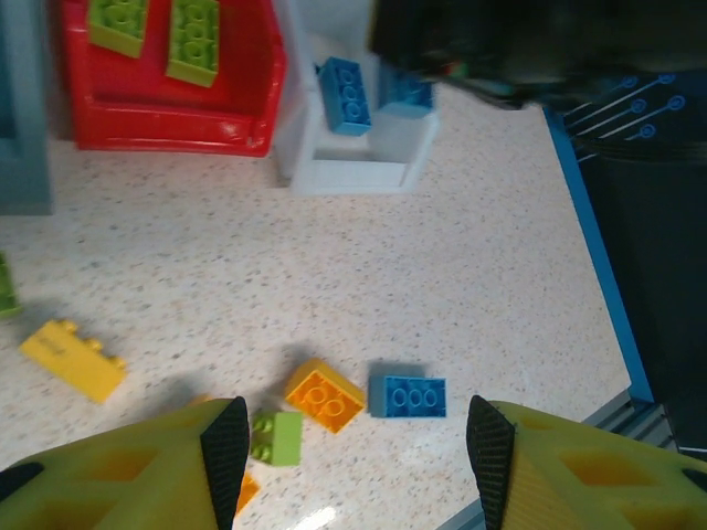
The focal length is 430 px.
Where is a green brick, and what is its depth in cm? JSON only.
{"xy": [192, 63], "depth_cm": 30.5}
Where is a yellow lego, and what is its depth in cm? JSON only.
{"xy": [74, 359], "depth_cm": 21.7}
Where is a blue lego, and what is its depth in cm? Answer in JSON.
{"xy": [347, 113], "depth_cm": 36.9}
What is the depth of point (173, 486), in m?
0.06
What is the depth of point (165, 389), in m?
0.26
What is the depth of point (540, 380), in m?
0.46
